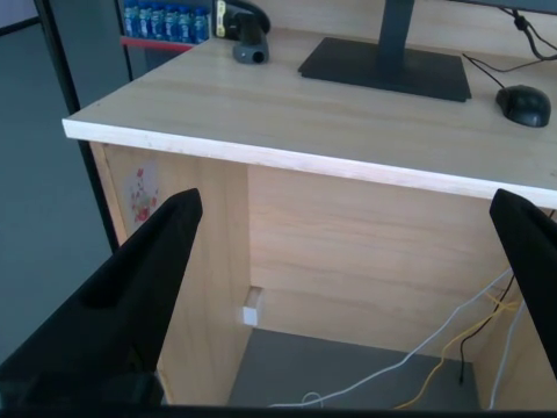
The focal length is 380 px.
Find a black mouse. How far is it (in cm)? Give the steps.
Position in the image: (523, 102)
Edges: (497, 98), (550, 111)
Apparent size = sqrt((550 - 497)^2 + (111 - 98)^2) = 55 px
Real size ≈ 6.5 cm
Distance from the camera = focal length * real size / apparent size = 380 * 6.5 / 55 = 44.9 cm
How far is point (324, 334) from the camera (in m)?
1.30
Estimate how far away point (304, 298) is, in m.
1.19
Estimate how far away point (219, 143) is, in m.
0.34
